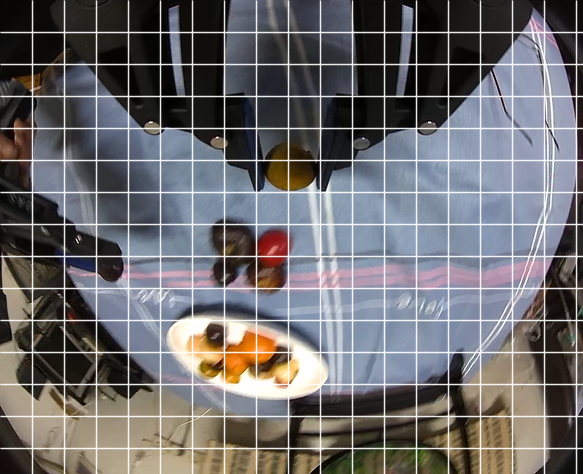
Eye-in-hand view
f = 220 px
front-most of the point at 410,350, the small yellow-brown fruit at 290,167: the small yellow-brown fruit at 290,167
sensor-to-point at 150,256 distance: 24.3 centimetres
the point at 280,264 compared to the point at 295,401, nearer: the point at 280,264
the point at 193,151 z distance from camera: 17.6 centimetres
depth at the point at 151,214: 21.5 centimetres
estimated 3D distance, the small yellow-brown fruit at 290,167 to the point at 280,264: 12.5 centimetres
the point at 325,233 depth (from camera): 20.9 centimetres
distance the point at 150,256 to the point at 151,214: 6.0 centimetres
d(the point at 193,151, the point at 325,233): 14.4 centimetres
